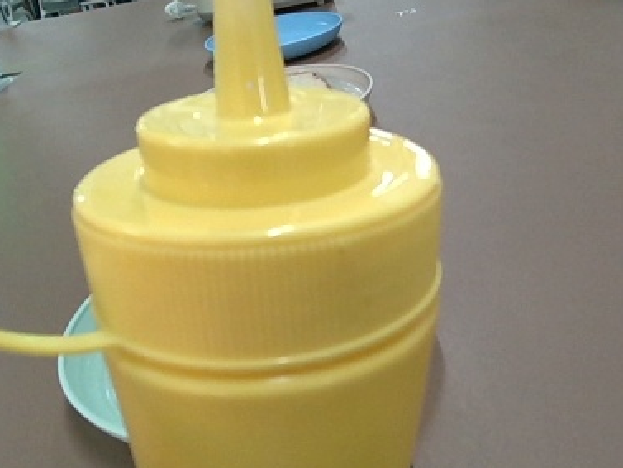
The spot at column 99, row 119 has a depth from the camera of 77.5 cm.
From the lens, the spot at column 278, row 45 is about 9.2 cm away.
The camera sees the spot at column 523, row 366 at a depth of 29.7 cm.
